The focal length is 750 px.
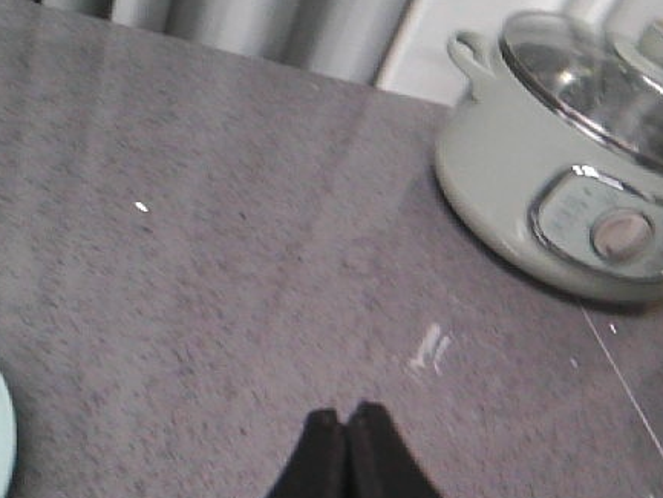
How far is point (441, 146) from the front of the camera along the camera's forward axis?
0.638 metres

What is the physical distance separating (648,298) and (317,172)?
28.7 cm

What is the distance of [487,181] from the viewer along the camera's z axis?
0.579 meters

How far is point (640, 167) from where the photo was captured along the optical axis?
0.516 metres

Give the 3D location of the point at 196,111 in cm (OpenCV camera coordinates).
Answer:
(-10.9, -11.2, 61.5)

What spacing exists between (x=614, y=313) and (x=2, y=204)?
468mm

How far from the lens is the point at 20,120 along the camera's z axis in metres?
0.527

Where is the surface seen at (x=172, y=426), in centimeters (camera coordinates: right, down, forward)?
(-8.2, 9.1, 38.8)

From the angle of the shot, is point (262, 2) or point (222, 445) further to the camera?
point (262, 2)

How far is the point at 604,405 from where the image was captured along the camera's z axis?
1.722 feet

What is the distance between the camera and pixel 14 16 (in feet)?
2.036

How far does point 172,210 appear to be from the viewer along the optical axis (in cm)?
51.4

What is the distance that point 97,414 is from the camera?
1.243 ft

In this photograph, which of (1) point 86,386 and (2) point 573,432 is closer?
(1) point 86,386

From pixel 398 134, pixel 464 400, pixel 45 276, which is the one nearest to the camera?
pixel 45 276

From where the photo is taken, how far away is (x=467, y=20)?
0.732 m

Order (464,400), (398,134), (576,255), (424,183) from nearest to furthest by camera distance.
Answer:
(464,400) < (576,255) < (424,183) < (398,134)

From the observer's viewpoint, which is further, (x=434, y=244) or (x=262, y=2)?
(x=262, y=2)

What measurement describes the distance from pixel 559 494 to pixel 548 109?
26.0 centimetres

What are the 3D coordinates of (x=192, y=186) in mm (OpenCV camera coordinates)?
(-100, -45, 542)

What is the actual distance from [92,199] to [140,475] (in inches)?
7.96

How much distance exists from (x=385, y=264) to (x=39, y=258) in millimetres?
238

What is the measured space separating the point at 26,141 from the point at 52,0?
0.720 ft
